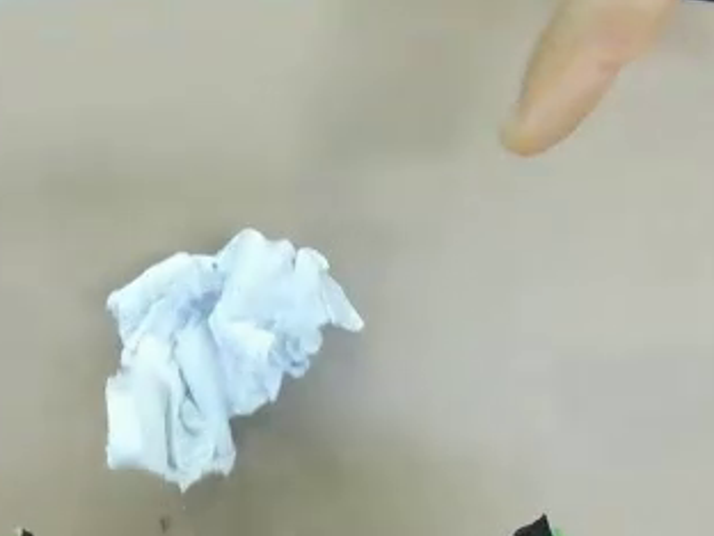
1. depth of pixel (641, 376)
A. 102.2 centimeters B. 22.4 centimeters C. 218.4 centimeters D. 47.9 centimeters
B
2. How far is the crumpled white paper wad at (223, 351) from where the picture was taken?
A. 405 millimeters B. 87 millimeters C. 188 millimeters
C
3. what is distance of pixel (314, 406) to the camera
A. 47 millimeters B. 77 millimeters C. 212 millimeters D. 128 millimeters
C
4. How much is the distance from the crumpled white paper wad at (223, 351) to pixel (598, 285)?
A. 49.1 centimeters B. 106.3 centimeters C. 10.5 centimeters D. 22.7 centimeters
C
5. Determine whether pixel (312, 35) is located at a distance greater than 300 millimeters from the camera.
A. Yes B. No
B
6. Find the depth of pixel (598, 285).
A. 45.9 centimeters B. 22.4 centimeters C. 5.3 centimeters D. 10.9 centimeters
B
